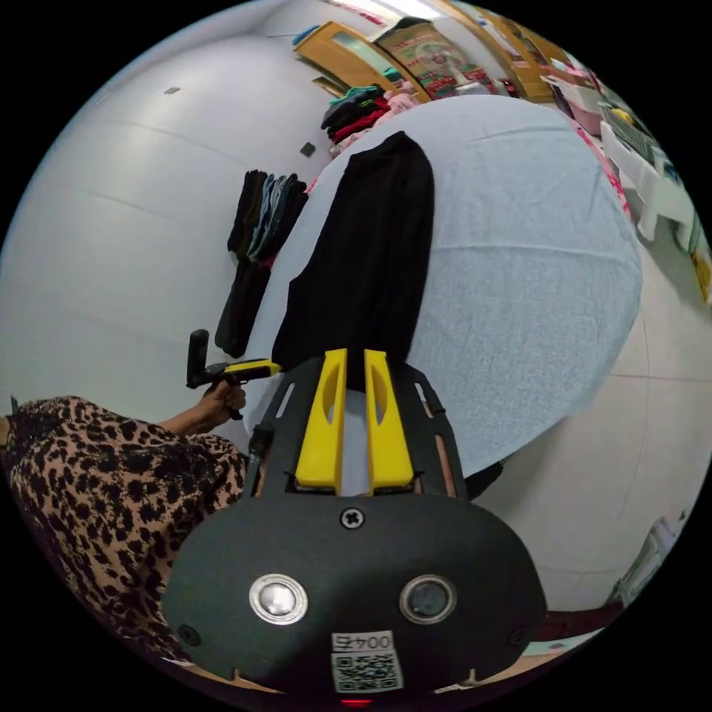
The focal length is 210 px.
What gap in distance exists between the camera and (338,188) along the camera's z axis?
1.227 feet

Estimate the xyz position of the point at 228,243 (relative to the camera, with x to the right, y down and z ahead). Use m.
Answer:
(-0.559, -0.518, 0.704)

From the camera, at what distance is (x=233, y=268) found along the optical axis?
2.616 ft

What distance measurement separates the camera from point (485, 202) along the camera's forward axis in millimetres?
175

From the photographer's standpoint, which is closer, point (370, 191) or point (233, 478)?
point (233, 478)

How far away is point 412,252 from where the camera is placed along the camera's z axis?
0.734 ft

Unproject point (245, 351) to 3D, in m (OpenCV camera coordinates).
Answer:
(-0.393, -0.040, 0.658)

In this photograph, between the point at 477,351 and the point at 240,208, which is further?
the point at 240,208

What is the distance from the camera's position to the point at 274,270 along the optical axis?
0.642 meters

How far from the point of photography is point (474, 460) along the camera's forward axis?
14.8 centimetres

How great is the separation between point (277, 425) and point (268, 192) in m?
0.886

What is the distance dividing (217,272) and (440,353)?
3.248 ft

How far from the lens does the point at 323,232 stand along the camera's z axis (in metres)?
0.379

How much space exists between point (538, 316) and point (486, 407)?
0.090 m

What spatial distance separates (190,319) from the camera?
702 millimetres

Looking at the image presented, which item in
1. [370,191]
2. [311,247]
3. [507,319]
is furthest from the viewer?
[311,247]

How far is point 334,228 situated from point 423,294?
0.260 m

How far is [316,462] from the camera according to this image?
0.210ft

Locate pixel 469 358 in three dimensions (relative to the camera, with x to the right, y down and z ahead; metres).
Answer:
(0.101, -0.004, 0.172)

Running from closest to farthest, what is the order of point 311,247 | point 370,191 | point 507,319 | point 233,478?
1. point 507,319
2. point 233,478
3. point 370,191
4. point 311,247

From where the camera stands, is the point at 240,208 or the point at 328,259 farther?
the point at 240,208

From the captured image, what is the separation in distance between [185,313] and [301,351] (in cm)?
75.0

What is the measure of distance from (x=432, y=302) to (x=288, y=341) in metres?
0.262
